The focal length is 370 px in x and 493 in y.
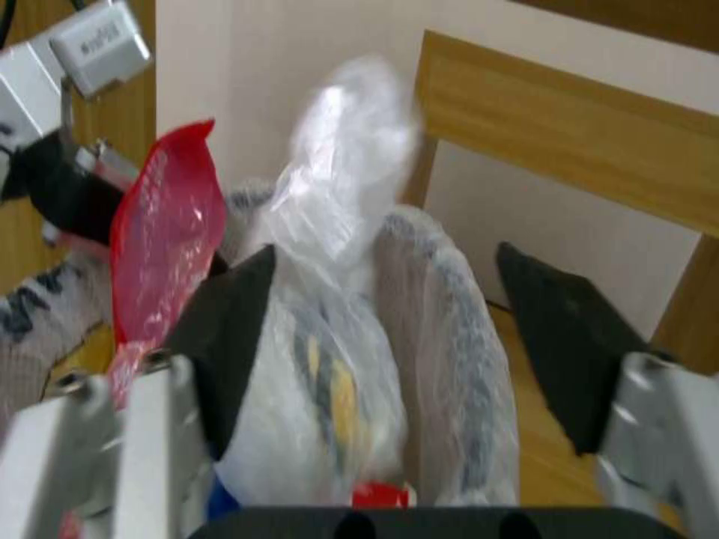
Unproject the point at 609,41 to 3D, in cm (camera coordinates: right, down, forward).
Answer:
(52.0, -35.2, 75.3)

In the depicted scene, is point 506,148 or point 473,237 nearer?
point 506,148

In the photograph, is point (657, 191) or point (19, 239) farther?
point (19, 239)

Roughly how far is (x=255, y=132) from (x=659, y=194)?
3.149ft

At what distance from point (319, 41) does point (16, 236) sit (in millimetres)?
713

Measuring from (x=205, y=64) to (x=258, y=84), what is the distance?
18.0cm

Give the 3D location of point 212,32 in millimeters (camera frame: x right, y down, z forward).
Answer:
(-427, -500, 1030)

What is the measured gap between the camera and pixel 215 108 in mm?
1088

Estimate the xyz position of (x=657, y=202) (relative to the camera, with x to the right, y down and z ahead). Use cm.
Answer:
(36.1, -5.7, 43.7)

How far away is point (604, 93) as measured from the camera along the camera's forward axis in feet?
1.292

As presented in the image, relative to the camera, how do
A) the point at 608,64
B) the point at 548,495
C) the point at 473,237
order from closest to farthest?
1. the point at 548,495
2. the point at 608,64
3. the point at 473,237

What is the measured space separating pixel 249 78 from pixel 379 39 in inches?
15.26

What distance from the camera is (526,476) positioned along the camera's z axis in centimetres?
54.1

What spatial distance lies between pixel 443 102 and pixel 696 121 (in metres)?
0.262

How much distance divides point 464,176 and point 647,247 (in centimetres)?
44.2

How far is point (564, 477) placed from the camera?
0.527m

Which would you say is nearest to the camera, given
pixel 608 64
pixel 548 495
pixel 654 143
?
pixel 654 143

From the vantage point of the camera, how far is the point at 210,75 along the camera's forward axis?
3.508 feet

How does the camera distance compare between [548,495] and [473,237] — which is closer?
[548,495]

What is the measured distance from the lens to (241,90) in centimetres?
105.2

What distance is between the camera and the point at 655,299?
872 mm

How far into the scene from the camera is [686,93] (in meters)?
0.738

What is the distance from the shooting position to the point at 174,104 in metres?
1.135
